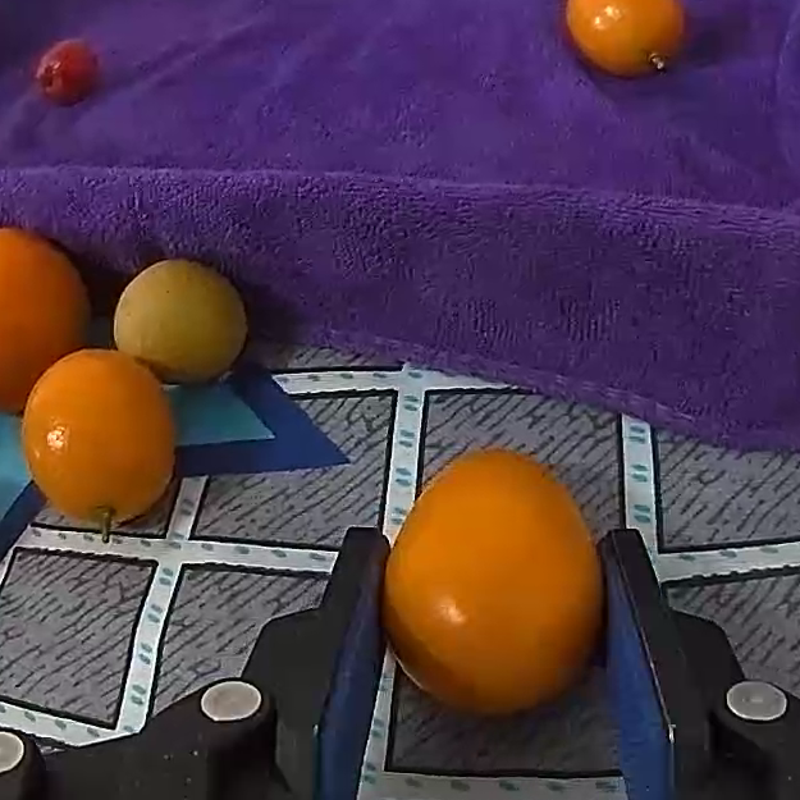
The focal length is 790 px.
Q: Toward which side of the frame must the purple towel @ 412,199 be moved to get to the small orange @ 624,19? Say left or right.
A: right
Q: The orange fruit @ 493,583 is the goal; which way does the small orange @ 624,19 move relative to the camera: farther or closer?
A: closer
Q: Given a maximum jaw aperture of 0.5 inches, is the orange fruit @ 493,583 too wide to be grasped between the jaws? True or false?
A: true
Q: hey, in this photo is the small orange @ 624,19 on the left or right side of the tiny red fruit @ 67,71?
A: right
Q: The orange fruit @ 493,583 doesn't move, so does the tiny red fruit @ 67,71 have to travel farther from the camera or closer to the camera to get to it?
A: closer
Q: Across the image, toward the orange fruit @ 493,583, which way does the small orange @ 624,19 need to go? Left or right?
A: left
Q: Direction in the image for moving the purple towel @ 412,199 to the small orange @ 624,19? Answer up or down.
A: up
